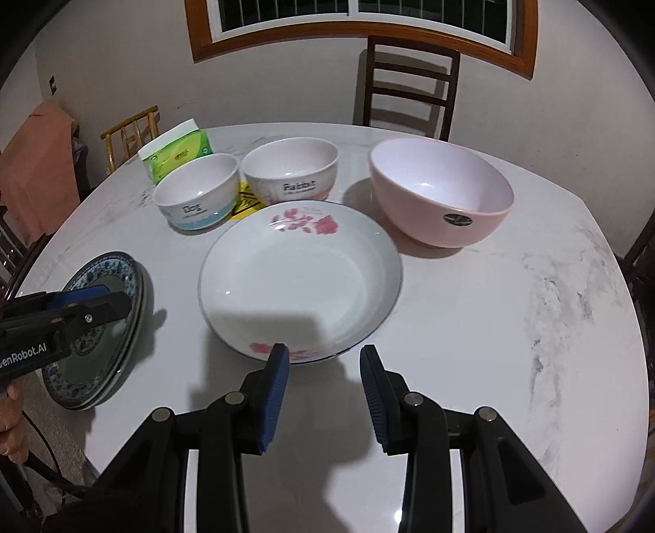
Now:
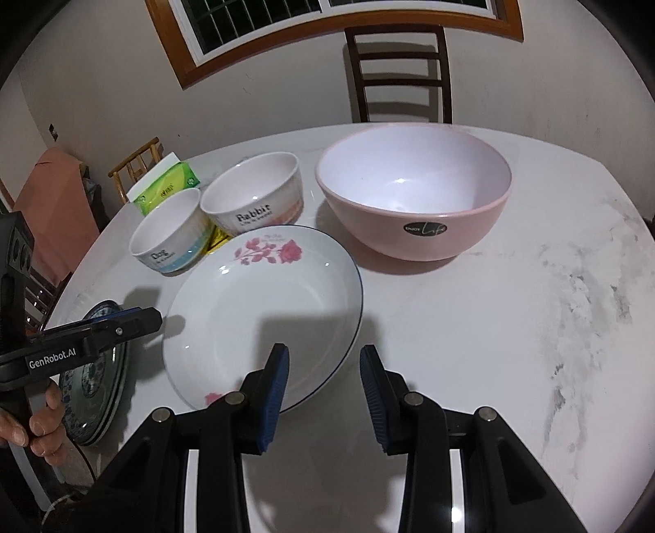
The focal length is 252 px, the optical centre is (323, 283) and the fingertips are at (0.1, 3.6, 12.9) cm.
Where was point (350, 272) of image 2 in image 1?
[387, 247]
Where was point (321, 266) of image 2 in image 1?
[357, 241]
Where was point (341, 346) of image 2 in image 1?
[374, 314]
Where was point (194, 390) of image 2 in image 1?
[238, 335]
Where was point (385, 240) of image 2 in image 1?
[417, 224]
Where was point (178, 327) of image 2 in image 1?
[215, 278]
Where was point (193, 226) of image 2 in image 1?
[230, 187]
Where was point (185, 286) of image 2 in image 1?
[222, 242]
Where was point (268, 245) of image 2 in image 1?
[305, 216]
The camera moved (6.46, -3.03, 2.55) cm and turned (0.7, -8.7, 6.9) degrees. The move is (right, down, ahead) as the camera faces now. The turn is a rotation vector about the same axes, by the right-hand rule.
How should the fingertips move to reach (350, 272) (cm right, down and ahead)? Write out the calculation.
Match in image 1: (387, 247)
Lens distortion: small
With the camera's turn undone = (387, 247) rotated by (-0.7, 8.7, -6.9) degrees = (424, 238)
Disparity in x = 424 - 350 = 74 px
Pixels from centre = 424 - 323 = 101 px
Depth = (focal length * move right - pixels from centre * move ahead) / disparity = (252 * 6.46 - 101 * 2.55) / 74 = (1627.92 - 257.55) / 74 = 1370.37 / 74 = 18.5 cm
Right of the camera = (x - centre x) * depth / focal length = (350 - 323) * 18.5 / 252 = 2.0 cm
Down from the camera = (y - centre y) * depth / focal length = (272 - 283) * 18.5 / 252 = -0.8 cm
From the fingertips = (right, down, depth) - fingertips = (2.0, -0.8, 18.5) - (0.1, 3.6, 12.9) = (1.9, -4.4, 5.6) cm
Would the fingertips close on that exact spot? no
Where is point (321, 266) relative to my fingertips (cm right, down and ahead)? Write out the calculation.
Match in image 1: (357, 241)
Lens distortion: small
With the camera's turn undone = (357, 241) rotated by (-0.7, 8.7, -6.9) degrees = (392, 237)
Disparity in x = 392 - 321 = 71 px
Pixels from centre = 392 - 323 = 69 px
Depth = (focal length * move right - pixels from centre * move ahead) / disparity = (252 * 6.46 - 69 * 2.55) / 71 = (1627.92 - 175.95) / 71 = 1451.97 / 71 = 20.5 cm
Right of the camera = (x - centre x) * depth / focal length = (321 - 323) * 20.5 / 252 = -0.2 cm
Down from the camera = (y - centre y) * depth / focal length = (266 - 283) * 20.5 / 252 = -1.4 cm
From the fingertips = (right, down, depth) - fingertips = (-0.2, -1.4, 20.5) - (0.1, 3.6, 12.9) = (-0.3, -5.0, 7.6) cm
Would the fingertips close on that exact spot? no
